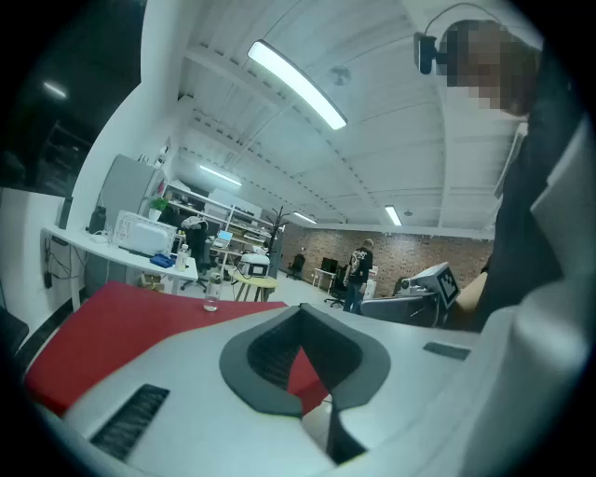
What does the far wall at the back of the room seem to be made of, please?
Brick
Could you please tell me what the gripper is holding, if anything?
The gripper does not appear to be holding anything.
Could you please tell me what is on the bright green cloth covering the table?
The table's covering is red, not green.
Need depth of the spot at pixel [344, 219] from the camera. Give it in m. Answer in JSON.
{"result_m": 5.37}
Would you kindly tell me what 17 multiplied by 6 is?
102
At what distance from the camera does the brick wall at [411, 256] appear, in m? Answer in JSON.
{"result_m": 3.61}
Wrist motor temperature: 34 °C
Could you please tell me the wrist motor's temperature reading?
The wrist motor temperature reads 34 °C.
